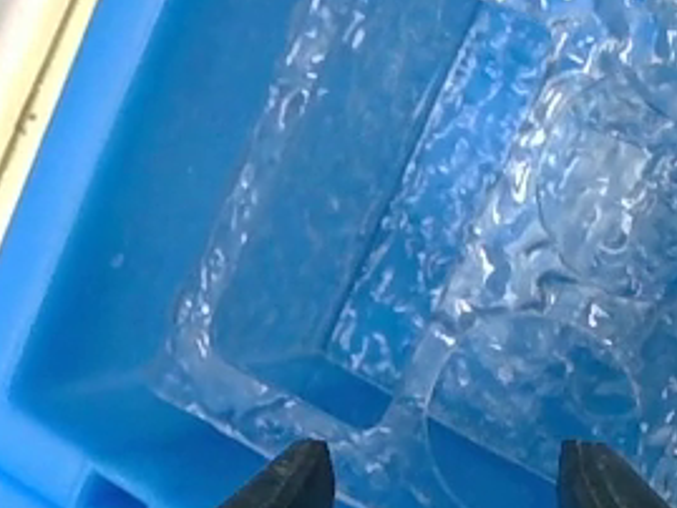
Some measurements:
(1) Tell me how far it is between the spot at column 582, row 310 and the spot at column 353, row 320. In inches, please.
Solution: Approximately 3.9 in.
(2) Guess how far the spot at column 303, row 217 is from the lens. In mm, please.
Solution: Approximately 200 mm.
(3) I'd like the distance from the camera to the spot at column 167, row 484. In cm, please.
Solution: Approximately 16.2 cm.
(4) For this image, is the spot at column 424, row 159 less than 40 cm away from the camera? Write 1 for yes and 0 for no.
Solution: 1
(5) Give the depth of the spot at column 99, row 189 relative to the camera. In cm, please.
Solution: Approximately 16.3 cm.
